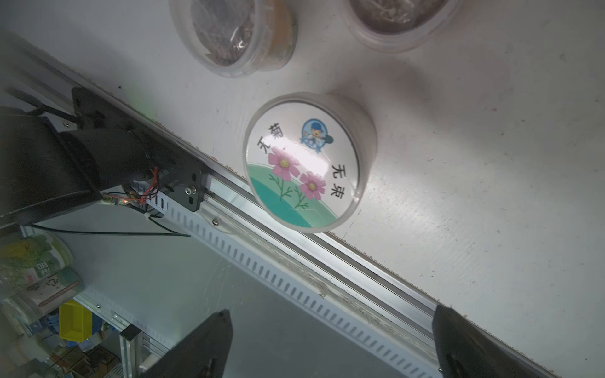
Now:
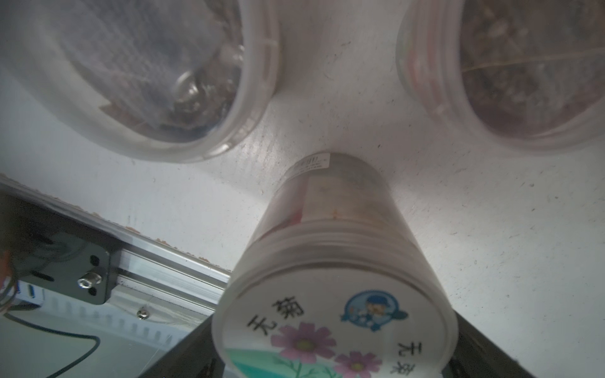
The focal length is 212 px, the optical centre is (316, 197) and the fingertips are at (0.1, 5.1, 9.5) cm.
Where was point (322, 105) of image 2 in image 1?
[320, 60]
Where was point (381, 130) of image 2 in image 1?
[360, 73]
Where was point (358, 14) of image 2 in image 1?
out of view
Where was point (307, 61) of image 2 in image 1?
[310, 32]
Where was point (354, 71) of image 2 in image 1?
[338, 33]
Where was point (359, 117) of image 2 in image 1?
[344, 65]
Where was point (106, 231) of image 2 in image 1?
[201, 160]
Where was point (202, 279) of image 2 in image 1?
[250, 199]
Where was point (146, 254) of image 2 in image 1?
[220, 177]
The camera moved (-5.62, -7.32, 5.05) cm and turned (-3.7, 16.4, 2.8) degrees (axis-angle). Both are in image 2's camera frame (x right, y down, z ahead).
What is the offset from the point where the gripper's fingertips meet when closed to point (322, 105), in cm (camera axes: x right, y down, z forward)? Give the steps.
Same point in image 1: (320, 60)
Lens distortion: small
Corrected for the turn = (320, 60) rotated by (3.7, -16.4, -2.8) degrees = (249, 35)
Disparity in x = 249 − 322 = -73 px
Pixels from centre = 249 − 316 = -67 px
Depth = (focal length × move right − pixels from centre × move ahead) / disparity = (212 × (-5.62) − (-67) × 5.05) / (-73) = (-1191.44 − (-338.35)) / (-73) = -853.09 / (-73) = 11.7 cm
Right of the camera ≈ 0.4 cm
Down from the camera ≈ -4.7 cm
From the fingertips = (right, down, depth) − fingertips = (0.4, -4.7, 11.7) − (0.1, 5.1, 9.5) = (0.3, -9.8, 2.2) cm
Is that point where the fingertips would close? no
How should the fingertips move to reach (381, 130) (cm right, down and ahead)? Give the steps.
Same point in image 1: (360, 73)
Lens distortion: small
Corrected for the turn = (360, 73) rotated by (3.7, -16.4, -2.8) degrees = (293, 55)
Disparity in x = 293 − 381 = -88 px
Pixels from centre = 293 − 316 = -23 px
Depth = (focal length × move right − pixels from centre × move ahead) / disparity = (212 × (-5.62) − (-23) × 5.05) / (-88) = (-1191.44 − (-116.15)) / (-88) = -1075.29 / (-88) = 12.2 cm
Right of the camera ≈ 3.8 cm
Down from the camera ≈ -3.6 cm
From the fingertips = (right, down, depth) − fingertips = (3.8, -3.6, 12.2) − (0.1, 5.1, 9.5) = (3.7, -8.7, 2.7) cm
Is that point where the fingertips would close? no
